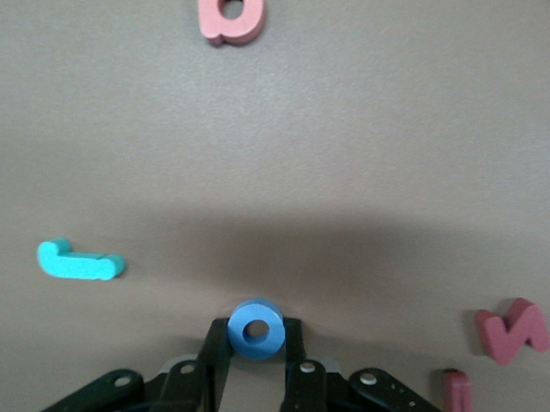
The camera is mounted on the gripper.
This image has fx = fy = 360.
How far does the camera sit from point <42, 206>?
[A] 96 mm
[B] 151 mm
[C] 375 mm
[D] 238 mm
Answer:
B
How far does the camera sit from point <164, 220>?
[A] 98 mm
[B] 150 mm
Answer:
B
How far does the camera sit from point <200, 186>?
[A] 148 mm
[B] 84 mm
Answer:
A
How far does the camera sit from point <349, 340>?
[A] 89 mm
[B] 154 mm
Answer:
B
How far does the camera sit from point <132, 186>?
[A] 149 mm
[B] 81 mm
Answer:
A
